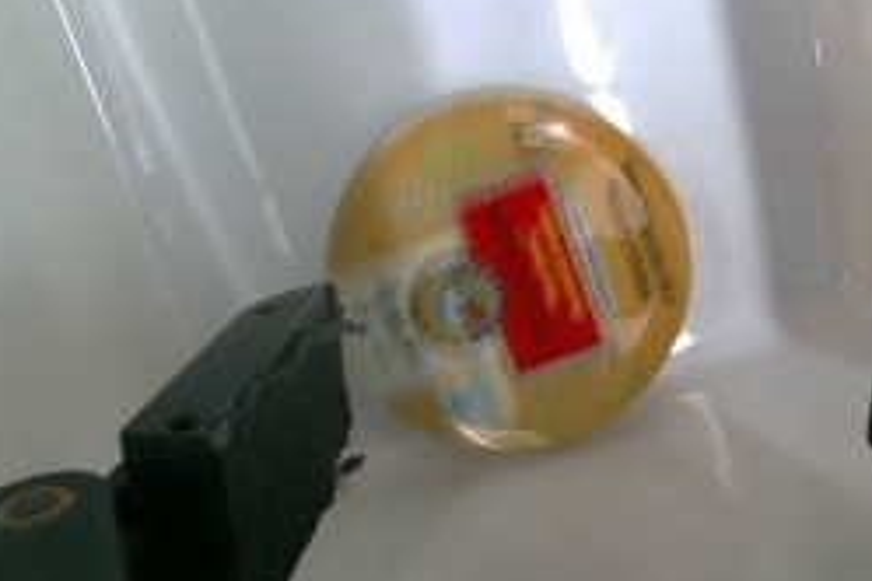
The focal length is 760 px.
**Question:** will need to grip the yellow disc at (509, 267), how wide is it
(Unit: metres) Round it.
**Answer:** 0.07

